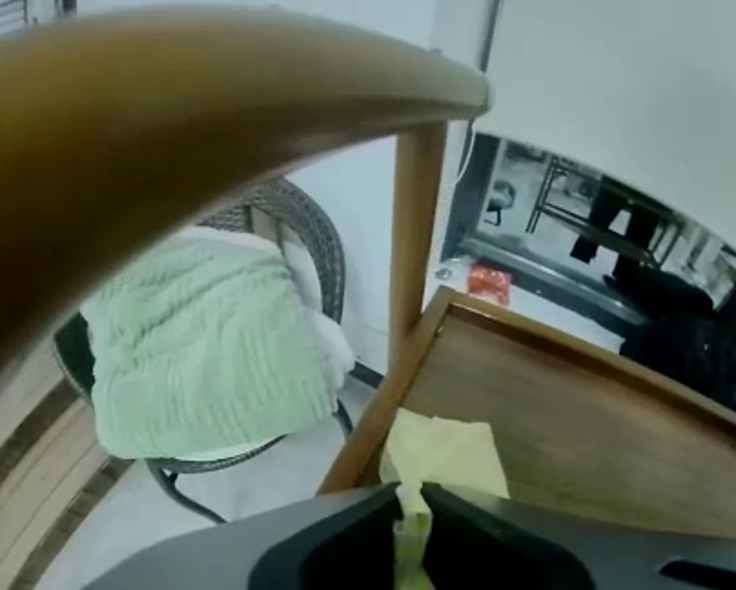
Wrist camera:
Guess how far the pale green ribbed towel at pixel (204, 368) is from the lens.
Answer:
13.2 in
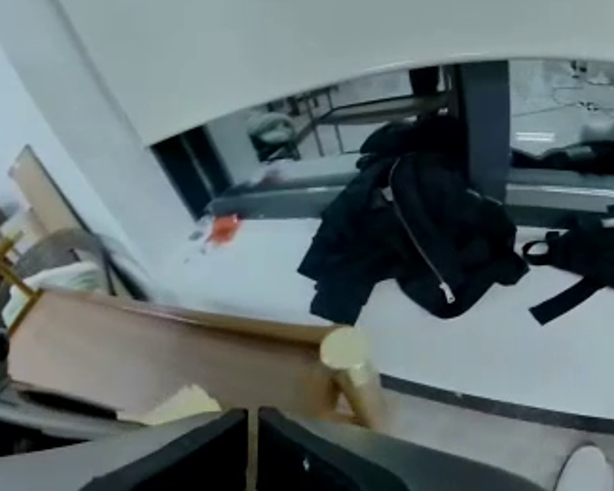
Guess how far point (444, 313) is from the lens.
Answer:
19.4 in
